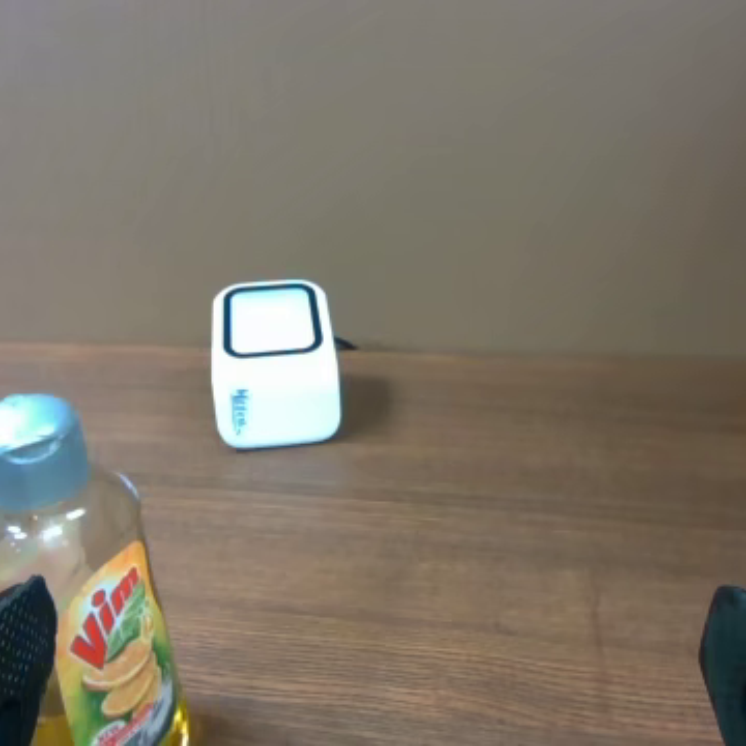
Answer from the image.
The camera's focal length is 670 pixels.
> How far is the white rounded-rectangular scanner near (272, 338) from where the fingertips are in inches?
16.4 inches
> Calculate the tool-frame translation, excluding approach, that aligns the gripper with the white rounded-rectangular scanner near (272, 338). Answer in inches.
left 3.2 inches, then down 4.5 inches
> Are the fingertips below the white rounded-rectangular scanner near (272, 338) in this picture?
yes
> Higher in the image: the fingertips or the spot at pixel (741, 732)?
the fingertips
